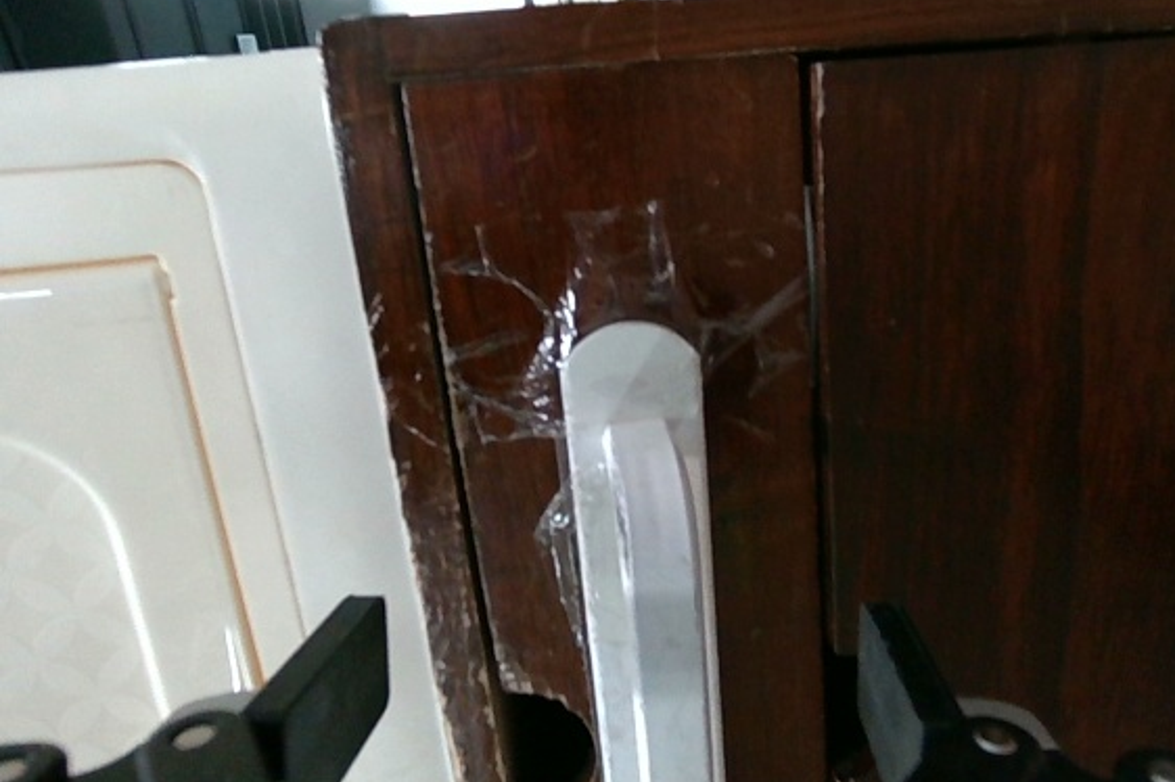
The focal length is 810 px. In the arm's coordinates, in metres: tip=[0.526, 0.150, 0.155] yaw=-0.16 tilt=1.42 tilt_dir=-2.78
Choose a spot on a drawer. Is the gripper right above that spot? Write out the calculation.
Drawer: pixel (1004, 343)
Where the gripper would land: (698, 558)
Error right in the picture ≈ -0.030 m (measured in the arm's xy plane; from this camera angle, the point appears right of the landing spot)
Error up in the picture ≈ 0.018 m
Picture right, in the arm's axes = (cos(yaw), sin(yaw)) = (cos(-0.16), sin(-0.16)) = (0.987, -0.159)
Picture up, in the arm's axes = (-sin(yaw), cos(yaw)) = (0.159, 0.987)
Move = error right × picture right + error up × picture up = -0.030 × (0.987, -0.159) + 0.018 × (0.159, 0.987) = (-0.027, 0.023) m
Target = tip + move = (0.526, 0.150) + (-0.027, 0.023) = (0.499, 0.173) m
Distance to move = √((-0.027)² + 0.023²) = 0.035 m
Lined up (within 0.02 m)? 0.035 ≥ 0.02, so no
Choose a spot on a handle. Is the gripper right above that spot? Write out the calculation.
Handle: pixel (644, 555)
Where the gripper would land: (698, 558)
Error right in the picture ≈ 0.006 m (measured in the arm's xy plane; from this camera angle, the point appears left of the landing spot)
Error up in the picture ≈ 0.013 m
Picture right, in the arm's axes = (cos(yaw), sin(yaw)) = (cos(-0.16), sin(-0.16)) = (0.987, -0.159)
Picture up, in the arm's axes = (-sin(yaw), cos(yaw)) = (0.159, 0.987)
Move = error right × picture right + error up × picture up = 0.006 × (0.987, -0.159) + 0.013 × (0.159, 0.987) = (0.008, 0.012) m
Target = tip + move = (0.526, 0.150) + (0.008, 0.012) = (0.534, 0.162) m
Distance to move = √(0.008² + 0.012²) = 0.014 m
Lined up (within 0.02 m)? 0.014 < 0.02, so yes
